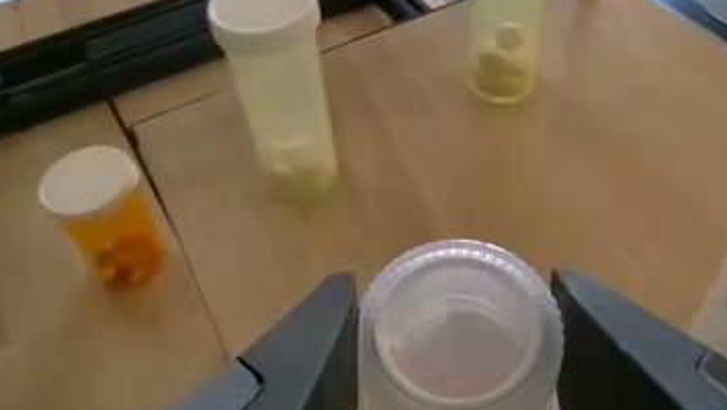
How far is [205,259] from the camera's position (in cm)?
19.1

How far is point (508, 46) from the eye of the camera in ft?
0.69

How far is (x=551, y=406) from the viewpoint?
9.9 centimetres

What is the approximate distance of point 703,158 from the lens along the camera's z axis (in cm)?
19.6

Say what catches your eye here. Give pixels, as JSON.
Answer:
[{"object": "clear white-capped bottle", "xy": [457, 353]}]

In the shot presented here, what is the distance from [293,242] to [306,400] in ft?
0.42

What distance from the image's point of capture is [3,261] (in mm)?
389

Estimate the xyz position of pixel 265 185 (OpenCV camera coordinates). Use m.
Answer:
(-0.030, -0.006, 0.207)

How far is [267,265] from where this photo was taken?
187 mm

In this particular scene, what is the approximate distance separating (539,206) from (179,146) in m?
0.12

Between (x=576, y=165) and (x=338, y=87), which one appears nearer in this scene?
(x=576, y=165)

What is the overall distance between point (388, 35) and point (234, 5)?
0.329 feet

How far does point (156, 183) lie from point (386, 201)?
74 millimetres

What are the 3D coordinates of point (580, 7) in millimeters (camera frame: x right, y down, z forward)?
(84, -77, 252)

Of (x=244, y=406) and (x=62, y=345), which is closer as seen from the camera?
(x=244, y=406)

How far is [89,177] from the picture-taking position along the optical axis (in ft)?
1.10

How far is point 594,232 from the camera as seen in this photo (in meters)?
0.18

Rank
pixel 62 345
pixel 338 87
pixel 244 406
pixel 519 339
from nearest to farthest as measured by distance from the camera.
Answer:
pixel 244 406
pixel 519 339
pixel 338 87
pixel 62 345
